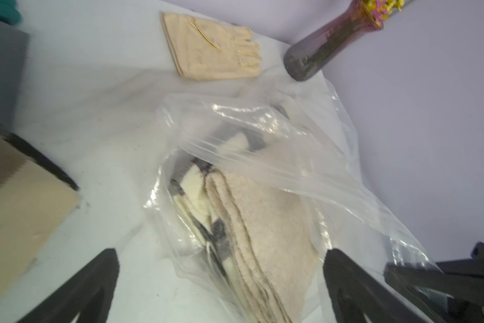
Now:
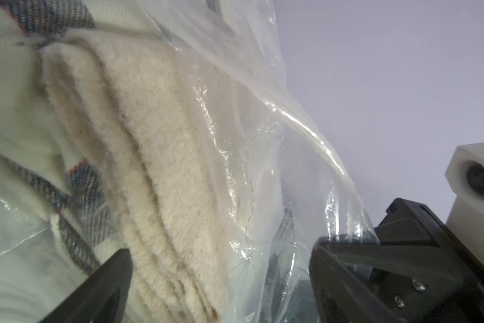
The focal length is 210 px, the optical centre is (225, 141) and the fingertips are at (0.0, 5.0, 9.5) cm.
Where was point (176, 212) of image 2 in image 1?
[260, 247]
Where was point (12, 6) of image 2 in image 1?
[196, 162]
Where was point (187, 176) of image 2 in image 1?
[266, 228]
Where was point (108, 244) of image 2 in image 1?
[229, 260]
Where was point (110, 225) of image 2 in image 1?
[229, 250]
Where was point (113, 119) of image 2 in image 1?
[229, 200]
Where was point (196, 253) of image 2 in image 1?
[274, 275]
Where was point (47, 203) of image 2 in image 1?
[204, 237]
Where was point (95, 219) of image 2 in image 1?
[222, 246]
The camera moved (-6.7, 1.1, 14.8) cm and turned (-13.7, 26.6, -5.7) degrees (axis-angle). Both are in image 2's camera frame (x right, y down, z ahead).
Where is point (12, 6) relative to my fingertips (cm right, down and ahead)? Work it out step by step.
In image 1: (196, 162)
Lens distortion: small, but non-square pixels can throw off triangulation
Depth by eye: about 10.4 cm
Right of the camera: about -10.7 cm
Down from the camera: about -6.3 cm
Offset = (right, down, depth) - fingertips = (-10.7, -6.3, 10.4) - (0.0, 5.0, 9.5) = (-10.7, -11.3, 0.9) cm
Would closing now pinch that exact spot? no
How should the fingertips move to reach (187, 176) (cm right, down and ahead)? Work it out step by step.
In image 1: (266, 228)
Lens distortion: small
Corrected for the turn = (266, 228) rotated by (13.7, -26.6, 5.7) degrees = (161, 173)
Parallax in x = 161 - 187 = -26 px
Pixels from centre = 161 - 225 = -64 px
Depth = (focal length * move right - pixels from centre * move ahead) / parallax = (210 * (-6.7) - (-64) * 14.8) / (-26) = (-1407 - (-947.2)) / (-26) = -459.8 / (-26) = 17.7 cm
Right of the camera: about -3.2 cm
Down from the camera: about 2.8 cm
Offset = (right, down, depth) - fingertips = (-3.2, 2.8, 17.7) - (0.0, 5.0, 9.5) = (-3.2, -2.2, 8.2) cm
Would closing now pinch that exact spot? no
